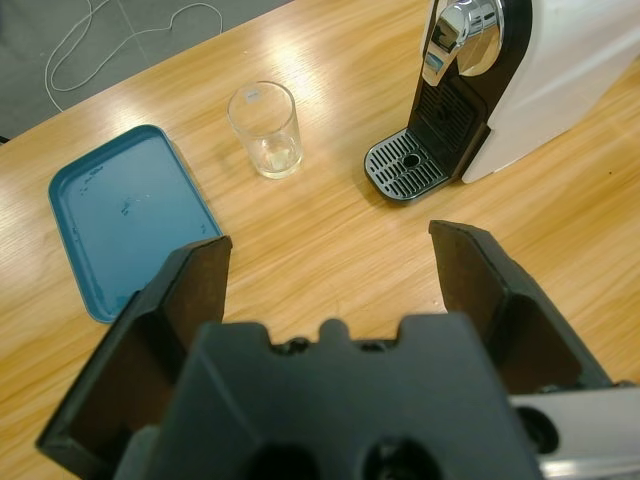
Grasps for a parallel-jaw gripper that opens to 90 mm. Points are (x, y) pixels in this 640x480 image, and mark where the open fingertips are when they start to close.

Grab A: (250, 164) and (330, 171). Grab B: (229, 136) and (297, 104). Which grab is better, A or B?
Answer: B

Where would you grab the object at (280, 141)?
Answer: [[227, 130], [302, 108]]

